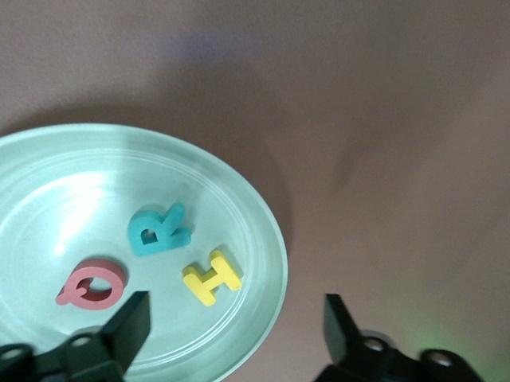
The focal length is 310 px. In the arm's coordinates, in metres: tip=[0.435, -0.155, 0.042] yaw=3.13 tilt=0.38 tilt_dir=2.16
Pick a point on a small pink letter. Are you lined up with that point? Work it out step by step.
Small pink letter: at (76, 294)
Going straight down, the gripper lands at: (227, 267)
Gap right in the picture ≈ -0.090 m
Gap up in the picture ≈ -0.002 m
Picture right, in the arm's axes = (cos(yaw), sin(yaw)) = (cos(3.13), sin(3.13)) = (-1.000, 0.012)
Picture up, in the arm's axes = (-sin(yaw), cos(yaw)) = (-0.012, -1.000)
Move = gap right × picture right + gap up × picture up = -0.090 × (-1.000, 0.012) + (-0.002) × (-0.012, -1.000) = (0.090, 0.001) m
New position = tip + move = (0.435, -0.155) + (0.090, 0.001) = (0.525, -0.154) m
Length of the move = √(0.090² + 0.001²) = 0.090 m
Lined up (within 0.02 m)? 0.090 ≥ 0.02, so no
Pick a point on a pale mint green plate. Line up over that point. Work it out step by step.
Pale mint green plate: at (75, 181)
Going straight down, the gripper lands at: (227, 267)
Gap right in the picture ≈ -0.077 m
Gap up in the picture ≈ 0.066 m
Picture right, in the arm's axes = (cos(yaw), sin(yaw)) = (cos(3.13), sin(3.13)) = (-1.000, 0.012)
Picture up, in the arm's axes = (-sin(yaw), cos(yaw)) = (-0.012, -1.000)
Move = gap right × picture right + gap up × picture up = -0.077 × (-1.000, 0.012) + 0.066 × (-0.012, -1.000) = (0.076, -0.067) m
New position = tip + move = (0.435, -0.155) + (0.076, -0.067) = (0.511, -0.222) m
Length of the move = √(0.076² + (-0.067)²) = 0.101 m
Lined up before moving (within 0.02 m)? 0.101 ≥ 0.02, so no
